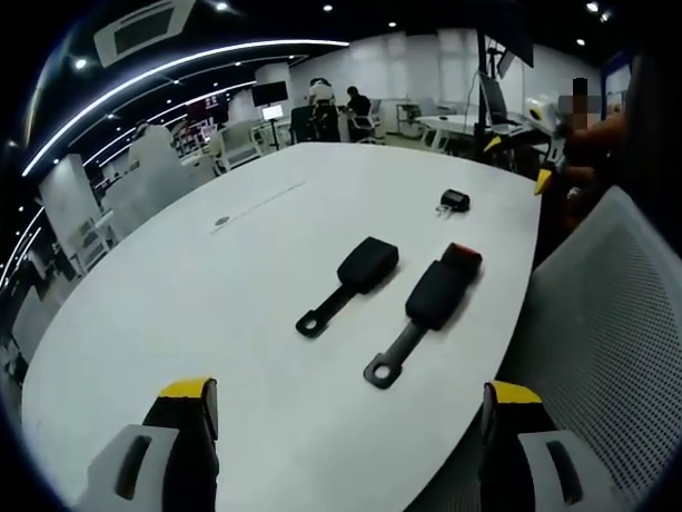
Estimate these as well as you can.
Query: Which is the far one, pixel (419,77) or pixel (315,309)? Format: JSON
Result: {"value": "pixel (419,77)"}
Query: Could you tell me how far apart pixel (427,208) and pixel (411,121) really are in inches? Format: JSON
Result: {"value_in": 170.7}
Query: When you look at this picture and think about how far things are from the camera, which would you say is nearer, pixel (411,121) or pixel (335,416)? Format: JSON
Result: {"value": "pixel (335,416)"}
